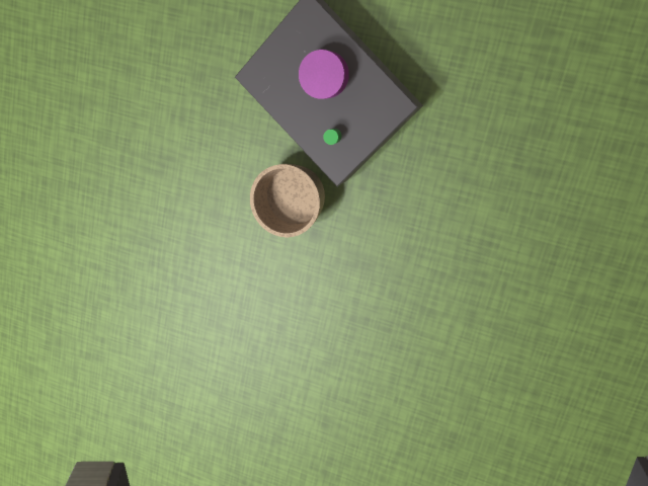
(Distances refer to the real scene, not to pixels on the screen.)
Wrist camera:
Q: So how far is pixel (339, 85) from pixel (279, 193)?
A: 75 mm
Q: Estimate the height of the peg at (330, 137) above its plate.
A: 7 mm
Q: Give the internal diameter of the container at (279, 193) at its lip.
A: 35 mm
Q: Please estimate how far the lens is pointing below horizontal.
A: 69 deg
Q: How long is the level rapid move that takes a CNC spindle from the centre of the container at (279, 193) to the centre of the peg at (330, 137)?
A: 44 mm
